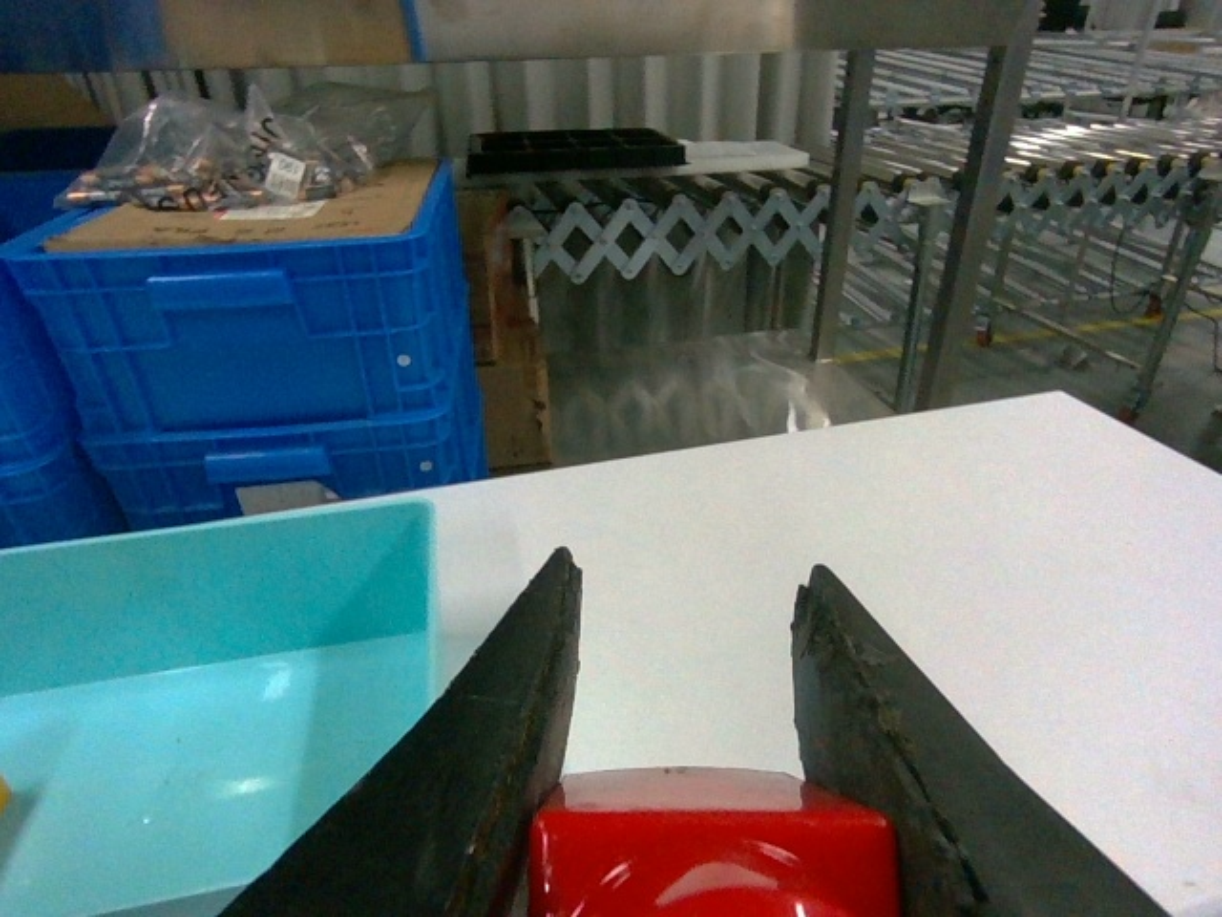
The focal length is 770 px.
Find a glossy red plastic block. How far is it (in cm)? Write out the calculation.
Position in the image: (709, 858)
Endpoints: (529, 842), (896, 842)
Size in pixels = 896 - 529 = 367 px
Physical size ≈ 3.2 cm
Distance = focal length · physical size / size in pixels = 770 · 3.2 / 367 = 6.7 cm
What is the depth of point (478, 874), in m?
0.06
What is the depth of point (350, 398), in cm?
67.0
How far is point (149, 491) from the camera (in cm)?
68.7
